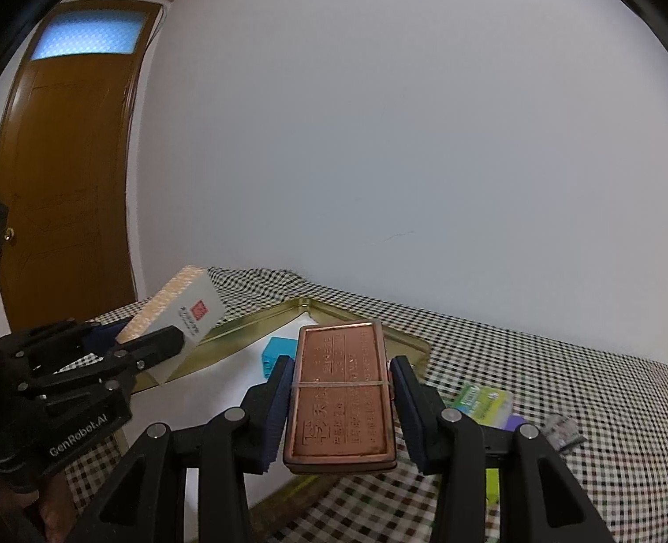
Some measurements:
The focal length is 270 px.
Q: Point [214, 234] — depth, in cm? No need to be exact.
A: About 78 cm
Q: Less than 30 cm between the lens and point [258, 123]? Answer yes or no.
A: No
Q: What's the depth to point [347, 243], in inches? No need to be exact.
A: About 23 in
